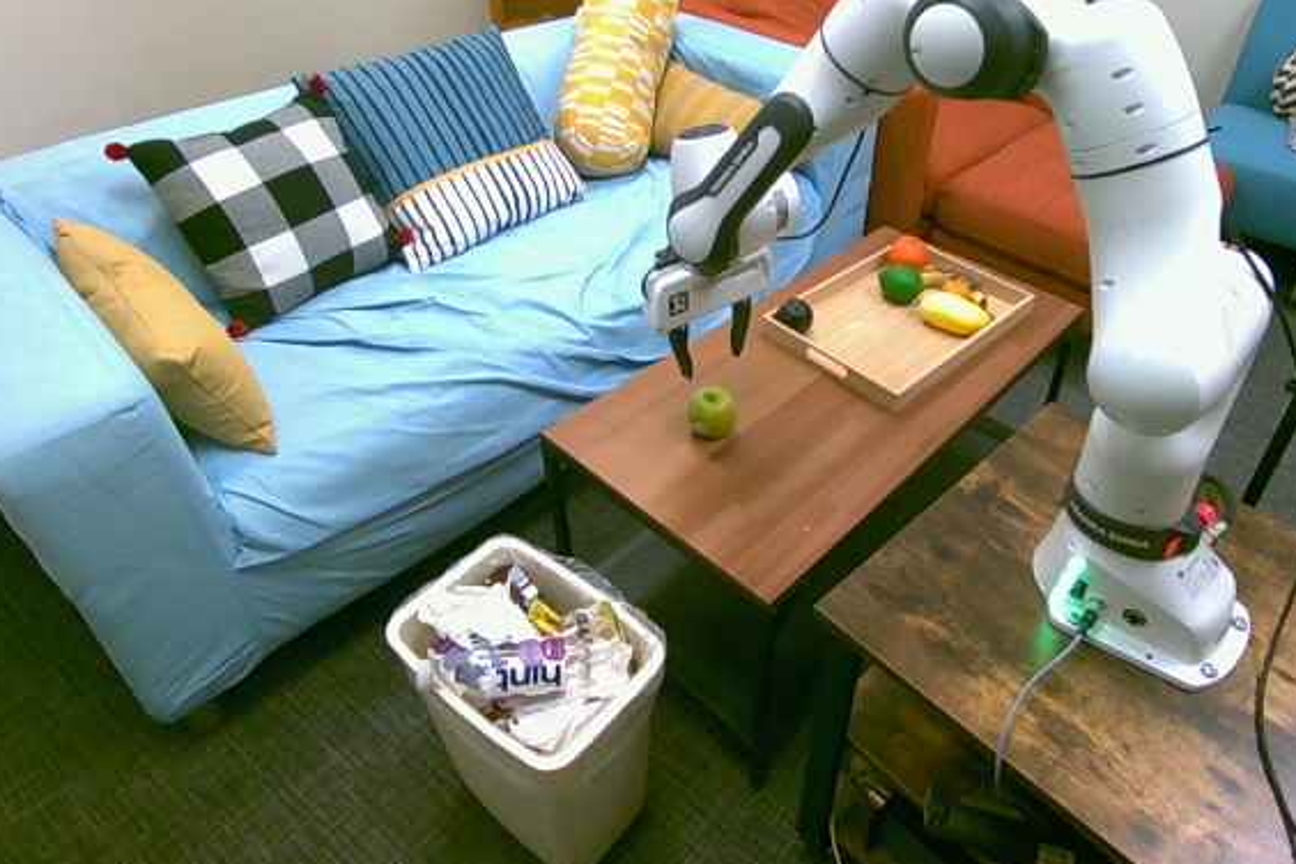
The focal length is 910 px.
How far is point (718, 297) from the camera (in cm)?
124.5
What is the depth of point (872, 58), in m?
0.870
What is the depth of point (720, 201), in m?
1.004
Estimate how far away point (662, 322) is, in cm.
120.1
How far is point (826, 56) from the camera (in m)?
0.902
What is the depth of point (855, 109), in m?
0.917
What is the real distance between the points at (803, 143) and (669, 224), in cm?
20.3
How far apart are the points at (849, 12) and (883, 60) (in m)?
0.057
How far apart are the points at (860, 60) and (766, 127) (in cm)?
11.9
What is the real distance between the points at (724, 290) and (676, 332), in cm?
8.8
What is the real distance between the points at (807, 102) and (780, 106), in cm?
2.8
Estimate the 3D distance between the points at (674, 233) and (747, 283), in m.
0.241
